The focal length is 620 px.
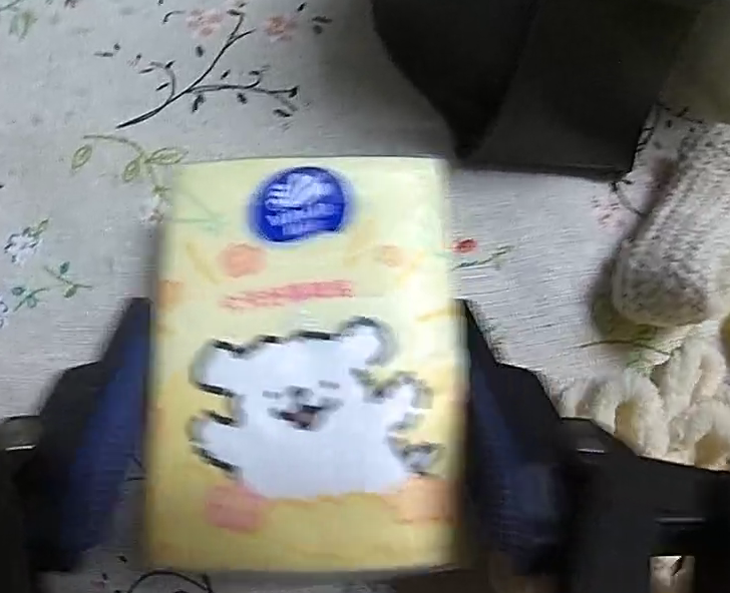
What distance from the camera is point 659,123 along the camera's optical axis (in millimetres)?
153

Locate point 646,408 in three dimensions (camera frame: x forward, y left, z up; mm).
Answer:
(105, -51, -23)

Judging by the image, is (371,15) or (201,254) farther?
(371,15)

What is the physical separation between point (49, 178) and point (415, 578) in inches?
4.72

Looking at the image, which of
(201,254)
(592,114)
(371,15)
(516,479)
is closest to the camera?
(516,479)

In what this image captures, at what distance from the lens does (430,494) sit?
0.096 metres

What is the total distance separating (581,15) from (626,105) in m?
0.029

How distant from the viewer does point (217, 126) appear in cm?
13.9

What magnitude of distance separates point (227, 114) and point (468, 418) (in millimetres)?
90

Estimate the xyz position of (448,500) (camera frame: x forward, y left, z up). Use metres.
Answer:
(0.096, -0.014, -0.033)

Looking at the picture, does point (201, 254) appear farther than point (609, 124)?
No

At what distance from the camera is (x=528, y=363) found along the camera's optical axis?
0.130 meters

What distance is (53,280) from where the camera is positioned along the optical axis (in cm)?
12.4

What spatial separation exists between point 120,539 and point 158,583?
0.012m

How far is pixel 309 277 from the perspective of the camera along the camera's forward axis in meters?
0.105

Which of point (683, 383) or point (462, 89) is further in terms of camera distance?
point (462, 89)

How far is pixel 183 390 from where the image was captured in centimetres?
9.9

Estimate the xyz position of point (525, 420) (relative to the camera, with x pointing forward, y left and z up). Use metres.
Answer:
(0.090, -0.024, -0.019)

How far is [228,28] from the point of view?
0.148m

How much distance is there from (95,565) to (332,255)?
3.12 inches

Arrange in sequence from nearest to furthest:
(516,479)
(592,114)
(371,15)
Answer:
(516,479) → (592,114) → (371,15)

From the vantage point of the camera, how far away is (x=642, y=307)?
0.122 m
